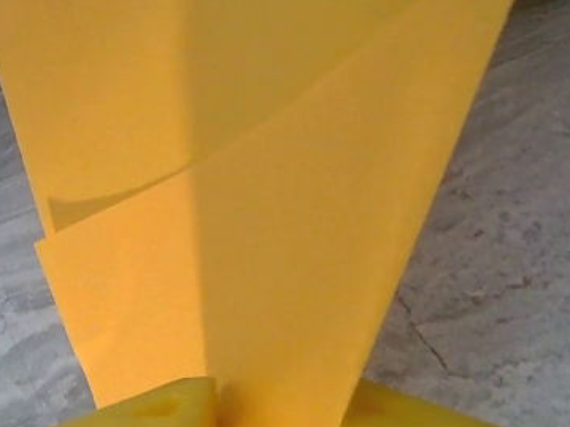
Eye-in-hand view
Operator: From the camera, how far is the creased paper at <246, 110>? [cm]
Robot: Estimated at 10.6 cm.
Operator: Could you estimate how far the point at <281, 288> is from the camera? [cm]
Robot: The depth is 9.8 cm.
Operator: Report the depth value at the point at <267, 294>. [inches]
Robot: Depth: 3.9 in.
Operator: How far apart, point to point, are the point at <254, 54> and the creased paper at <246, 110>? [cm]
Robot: Just about 1.0 cm.
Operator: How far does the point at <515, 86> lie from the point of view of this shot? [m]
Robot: About 0.106 m from the camera.
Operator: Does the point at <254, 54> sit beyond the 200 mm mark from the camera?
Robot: No.
